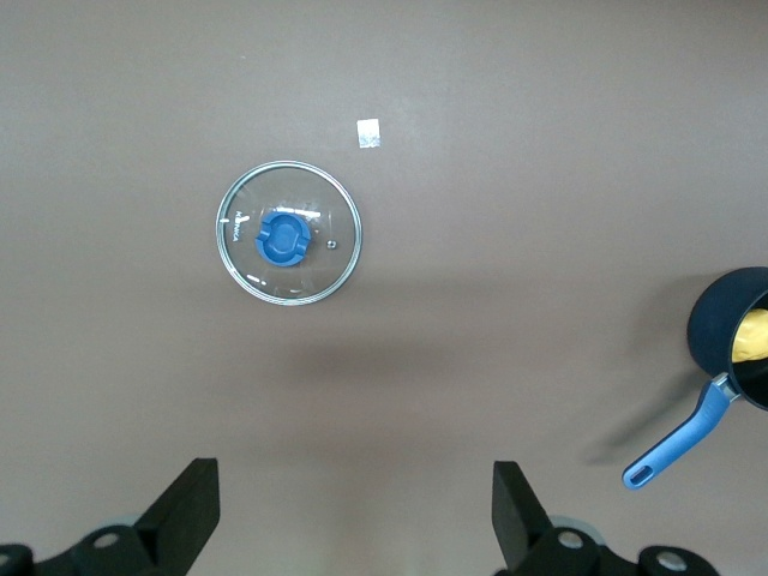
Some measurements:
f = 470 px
What's the depth to the lid?
(A) 0.983 metres
(B) 1.814 metres
(C) 0.532 metres
(D) 0.288 metres
(C) 0.532 metres
check: width of the lid < 0.12 metres?
(A) No
(B) Yes
(A) No
Quick one: depth of the small white scrap?
(A) 1.672 metres
(B) 0.943 metres
(C) 0.301 metres
(D) 0.533 metres
(D) 0.533 metres
Estimate how far from the lens the pot is.
(A) 0.399 metres
(B) 0.564 metres
(B) 0.564 metres
